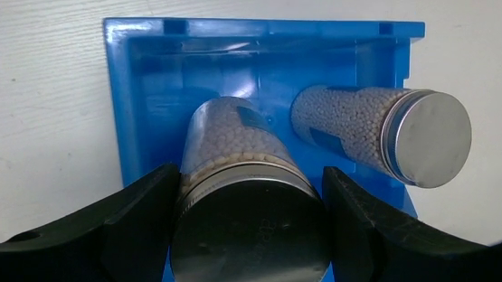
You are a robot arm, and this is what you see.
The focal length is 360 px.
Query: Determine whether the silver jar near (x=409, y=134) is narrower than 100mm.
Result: Yep
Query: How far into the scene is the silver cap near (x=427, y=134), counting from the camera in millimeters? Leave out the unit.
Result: 203
